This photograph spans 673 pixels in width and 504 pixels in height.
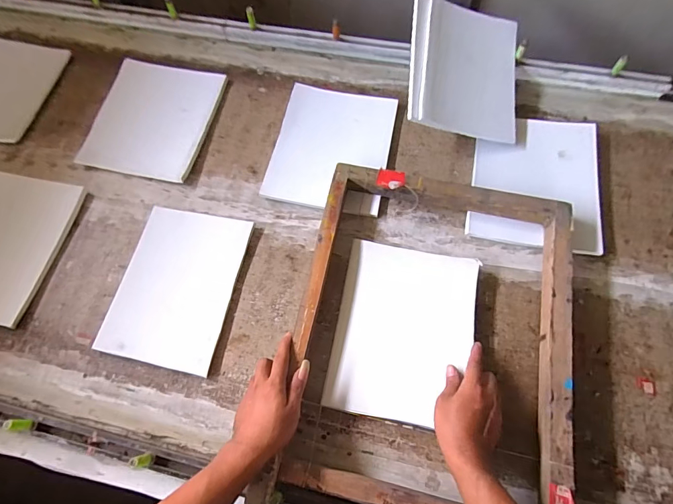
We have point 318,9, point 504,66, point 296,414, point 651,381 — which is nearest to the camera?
point 296,414

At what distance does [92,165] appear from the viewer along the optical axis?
0.733 metres

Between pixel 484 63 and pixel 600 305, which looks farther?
pixel 484 63

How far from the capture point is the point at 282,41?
83.8cm

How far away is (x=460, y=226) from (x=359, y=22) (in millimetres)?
769

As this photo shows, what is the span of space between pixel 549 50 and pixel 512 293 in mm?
850

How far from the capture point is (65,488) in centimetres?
125.8

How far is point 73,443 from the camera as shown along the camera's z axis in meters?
0.531

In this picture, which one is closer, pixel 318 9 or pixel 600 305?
pixel 600 305

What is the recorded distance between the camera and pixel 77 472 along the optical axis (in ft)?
1.788

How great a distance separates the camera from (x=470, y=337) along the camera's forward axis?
590 millimetres

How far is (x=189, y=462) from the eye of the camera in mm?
516

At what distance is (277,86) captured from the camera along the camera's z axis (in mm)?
807

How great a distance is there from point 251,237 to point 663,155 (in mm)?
769

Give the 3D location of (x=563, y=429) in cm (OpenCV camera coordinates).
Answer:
(29.8, 23.4, 52.0)

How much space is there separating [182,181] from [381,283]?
0.422 meters

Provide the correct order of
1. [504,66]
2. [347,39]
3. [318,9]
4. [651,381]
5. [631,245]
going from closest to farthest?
[651,381], [631,245], [504,66], [347,39], [318,9]

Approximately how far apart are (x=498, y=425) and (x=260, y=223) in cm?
48.3

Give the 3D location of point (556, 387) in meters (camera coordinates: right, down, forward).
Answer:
(0.301, 0.186, 0.540)

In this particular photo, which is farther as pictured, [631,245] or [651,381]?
[631,245]

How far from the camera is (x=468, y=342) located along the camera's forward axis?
0.587 m

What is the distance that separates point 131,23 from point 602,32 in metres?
1.179

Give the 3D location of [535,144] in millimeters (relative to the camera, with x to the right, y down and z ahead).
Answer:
(367, -200, 729)
